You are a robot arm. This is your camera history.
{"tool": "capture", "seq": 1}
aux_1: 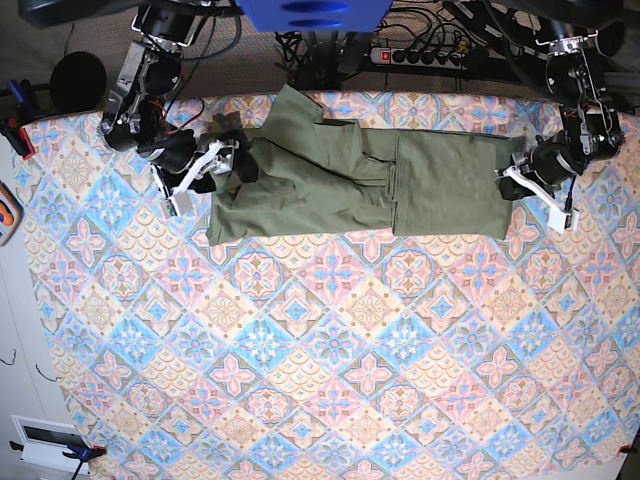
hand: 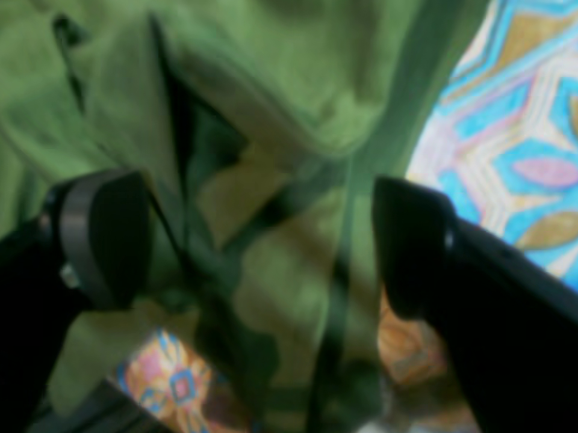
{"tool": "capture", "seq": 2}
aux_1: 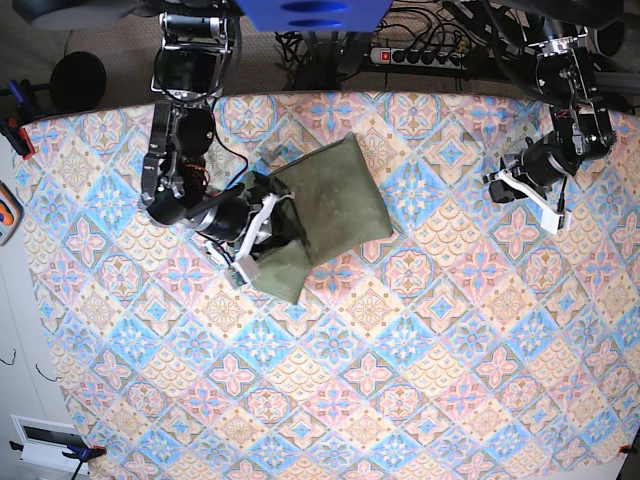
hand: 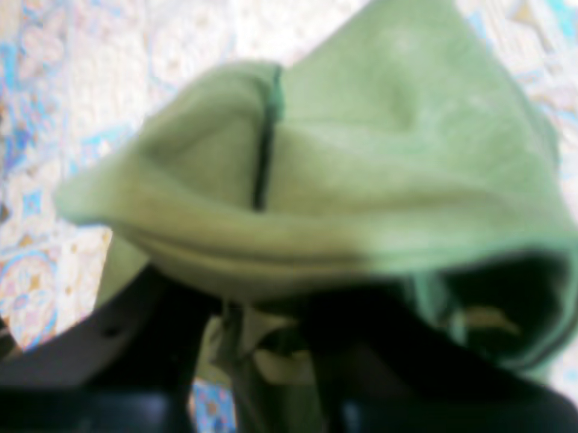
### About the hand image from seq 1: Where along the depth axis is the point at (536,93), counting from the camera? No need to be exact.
10 cm.

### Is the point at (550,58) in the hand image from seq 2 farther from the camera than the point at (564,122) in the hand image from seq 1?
Yep.

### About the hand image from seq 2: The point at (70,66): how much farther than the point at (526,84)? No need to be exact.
11 cm.

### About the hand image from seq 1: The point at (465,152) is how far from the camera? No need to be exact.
11 cm.

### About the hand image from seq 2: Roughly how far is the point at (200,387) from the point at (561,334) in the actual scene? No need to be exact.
18 cm.

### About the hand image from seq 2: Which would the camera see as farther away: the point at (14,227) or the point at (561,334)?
The point at (14,227).

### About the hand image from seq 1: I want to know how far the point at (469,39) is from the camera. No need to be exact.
11 cm.

